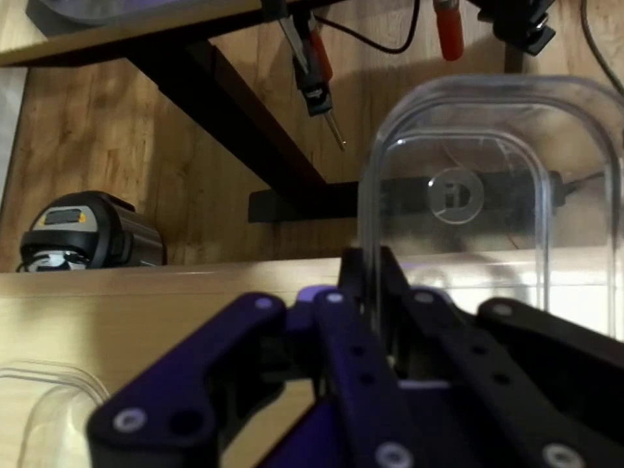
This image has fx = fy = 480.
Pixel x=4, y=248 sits 1.472m from the camera.
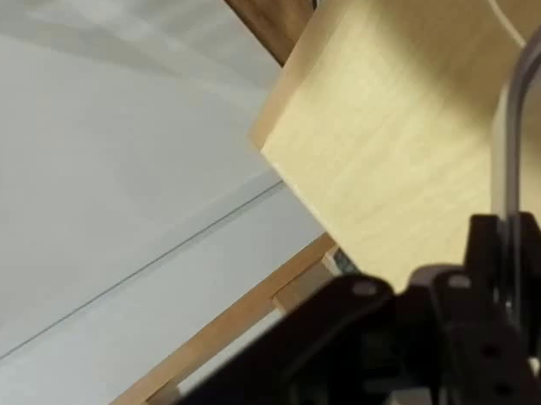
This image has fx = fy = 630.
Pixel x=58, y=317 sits 1.221m from the camera.
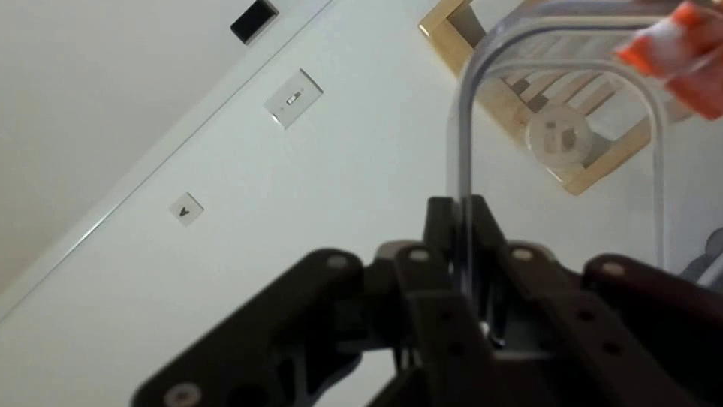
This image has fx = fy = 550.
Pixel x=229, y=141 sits 1.343m from the camera.
